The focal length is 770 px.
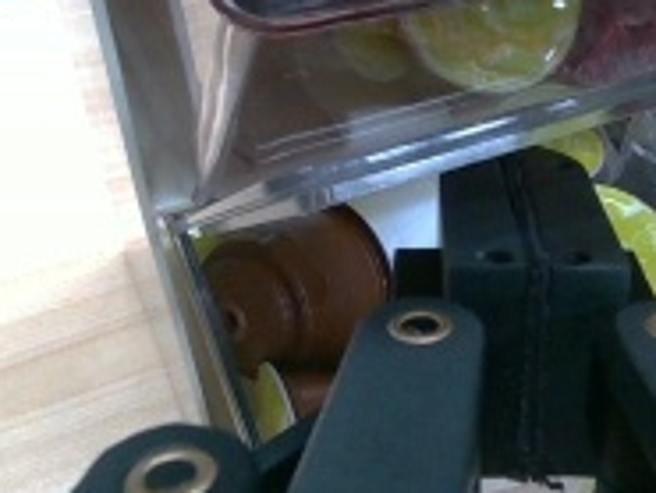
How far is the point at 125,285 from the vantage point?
0.966 feet

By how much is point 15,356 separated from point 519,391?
0.226 m

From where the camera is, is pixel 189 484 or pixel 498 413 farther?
pixel 498 413

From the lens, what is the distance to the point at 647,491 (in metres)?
0.072

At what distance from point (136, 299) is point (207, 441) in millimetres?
231

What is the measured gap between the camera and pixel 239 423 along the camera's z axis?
158 mm

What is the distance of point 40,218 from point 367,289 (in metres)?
0.166

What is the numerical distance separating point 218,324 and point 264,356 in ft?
0.100

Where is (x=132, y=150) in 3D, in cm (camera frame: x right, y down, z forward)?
(-3.4, -1.7, 14.3)

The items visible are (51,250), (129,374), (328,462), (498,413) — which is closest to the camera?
(328,462)

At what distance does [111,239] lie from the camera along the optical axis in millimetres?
307

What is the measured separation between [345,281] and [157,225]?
0.058 metres

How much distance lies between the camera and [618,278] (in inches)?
3.32

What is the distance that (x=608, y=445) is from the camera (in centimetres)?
7.9

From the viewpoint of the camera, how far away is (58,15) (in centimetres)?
38.6

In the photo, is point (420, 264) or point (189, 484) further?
point (420, 264)

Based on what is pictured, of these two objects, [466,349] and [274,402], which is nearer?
[466,349]

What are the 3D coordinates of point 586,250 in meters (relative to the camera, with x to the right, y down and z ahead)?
(0.031, 0.000, 0.088)

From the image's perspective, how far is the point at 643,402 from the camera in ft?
0.219

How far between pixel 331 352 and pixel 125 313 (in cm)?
12.0

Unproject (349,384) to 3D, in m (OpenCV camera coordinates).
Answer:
(0.002, 0.012, 0.071)

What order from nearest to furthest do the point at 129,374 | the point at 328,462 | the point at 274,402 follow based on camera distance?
1. the point at 328,462
2. the point at 274,402
3. the point at 129,374

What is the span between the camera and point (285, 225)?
20.0cm
